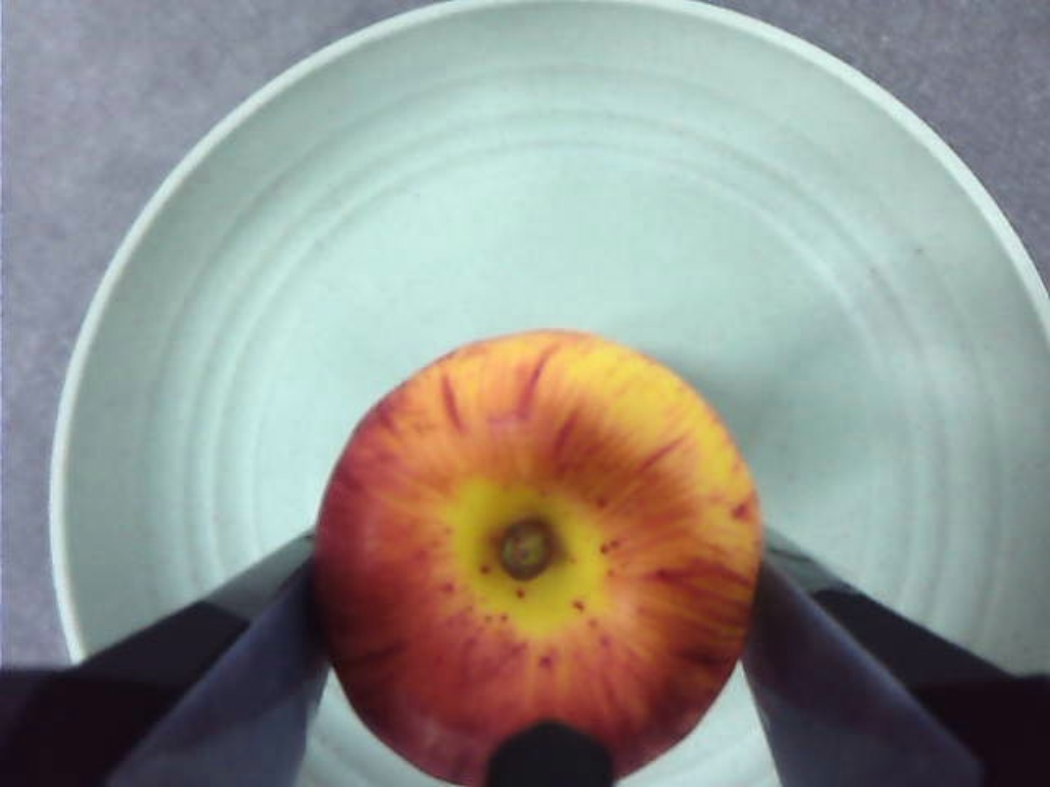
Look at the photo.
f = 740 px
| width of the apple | 6.1 centimeters |
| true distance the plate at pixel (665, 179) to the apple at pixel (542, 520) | 10.6 centimeters |
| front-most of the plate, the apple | The apple |
